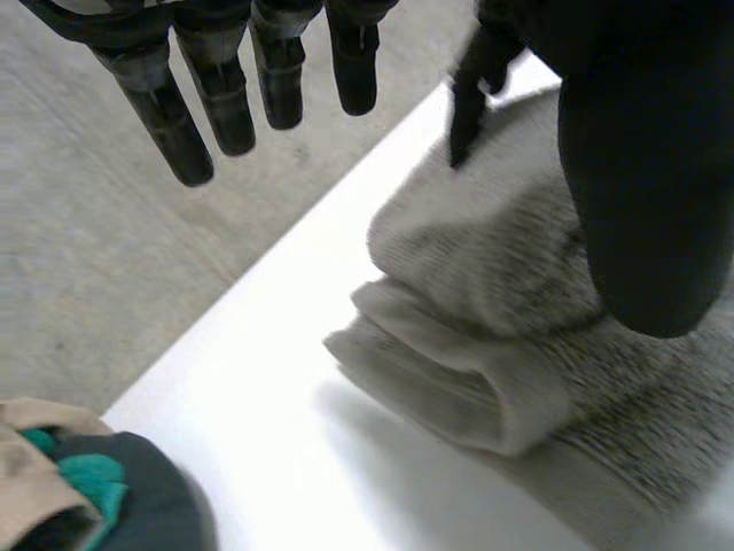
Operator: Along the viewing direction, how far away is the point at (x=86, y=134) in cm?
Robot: Estimated at 55.8 cm.
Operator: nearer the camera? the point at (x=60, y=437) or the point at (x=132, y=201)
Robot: the point at (x=60, y=437)
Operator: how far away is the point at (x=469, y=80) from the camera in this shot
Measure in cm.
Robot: The camera is 21.2 cm from the point at (x=469, y=80).
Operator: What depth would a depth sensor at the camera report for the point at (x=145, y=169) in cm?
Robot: Estimated at 59.3 cm.
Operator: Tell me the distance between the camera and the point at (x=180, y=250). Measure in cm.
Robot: 62.2 cm.
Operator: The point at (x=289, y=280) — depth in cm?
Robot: 49.1 cm or so.
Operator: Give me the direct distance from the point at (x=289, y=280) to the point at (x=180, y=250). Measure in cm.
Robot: Estimated: 22.2 cm.
